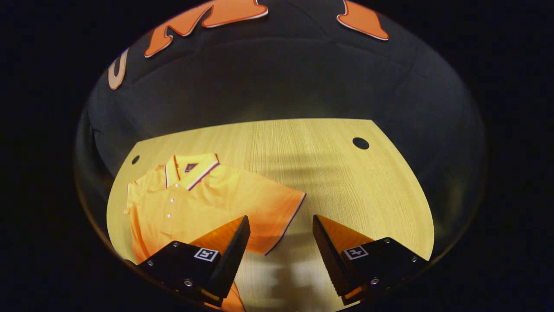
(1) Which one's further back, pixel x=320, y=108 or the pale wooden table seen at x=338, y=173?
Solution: pixel x=320, y=108
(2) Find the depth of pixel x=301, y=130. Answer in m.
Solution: about 0.386 m
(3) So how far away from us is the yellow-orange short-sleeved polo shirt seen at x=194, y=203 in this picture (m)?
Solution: about 0.227 m
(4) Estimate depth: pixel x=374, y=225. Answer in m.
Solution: about 0.185 m
